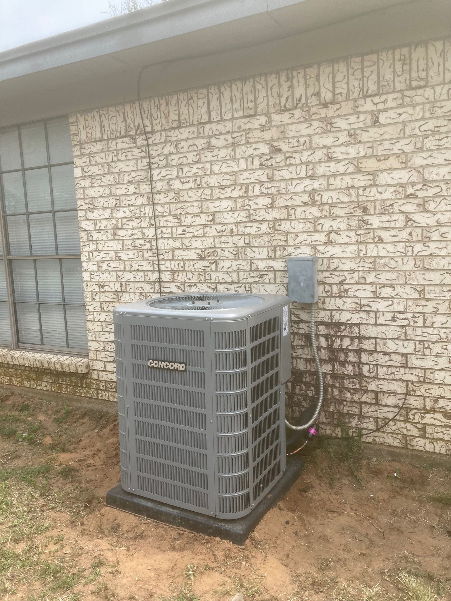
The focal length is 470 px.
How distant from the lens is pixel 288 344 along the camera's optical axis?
128 inches

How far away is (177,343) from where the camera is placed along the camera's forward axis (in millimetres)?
2746

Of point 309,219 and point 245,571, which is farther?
point 309,219

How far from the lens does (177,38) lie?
10.1ft

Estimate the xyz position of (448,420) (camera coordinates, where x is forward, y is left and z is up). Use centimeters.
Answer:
(331, -157, -85)

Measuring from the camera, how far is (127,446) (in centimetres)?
306

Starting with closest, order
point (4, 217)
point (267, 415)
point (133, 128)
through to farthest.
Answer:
point (267, 415), point (133, 128), point (4, 217)

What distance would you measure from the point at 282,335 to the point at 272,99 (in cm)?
184

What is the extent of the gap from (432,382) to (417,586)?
1.41 metres

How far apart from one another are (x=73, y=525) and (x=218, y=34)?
3.32 metres

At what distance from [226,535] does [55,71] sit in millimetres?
3550

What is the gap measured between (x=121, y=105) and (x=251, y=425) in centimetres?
317

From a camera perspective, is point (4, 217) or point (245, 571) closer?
point (245, 571)

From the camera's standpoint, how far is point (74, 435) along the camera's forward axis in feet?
14.9

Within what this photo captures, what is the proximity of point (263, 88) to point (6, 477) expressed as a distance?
362cm

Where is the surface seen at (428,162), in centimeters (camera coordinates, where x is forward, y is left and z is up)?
(317, -136, 93)

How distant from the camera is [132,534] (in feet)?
9.42

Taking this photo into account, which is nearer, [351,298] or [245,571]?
[245,571]

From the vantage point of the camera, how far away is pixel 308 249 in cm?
363

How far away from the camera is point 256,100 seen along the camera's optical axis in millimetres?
3676

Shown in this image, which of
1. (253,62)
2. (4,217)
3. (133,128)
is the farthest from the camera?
(4,217)

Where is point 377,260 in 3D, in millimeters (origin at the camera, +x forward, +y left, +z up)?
(3395, -1097, 292)

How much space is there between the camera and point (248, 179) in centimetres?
379
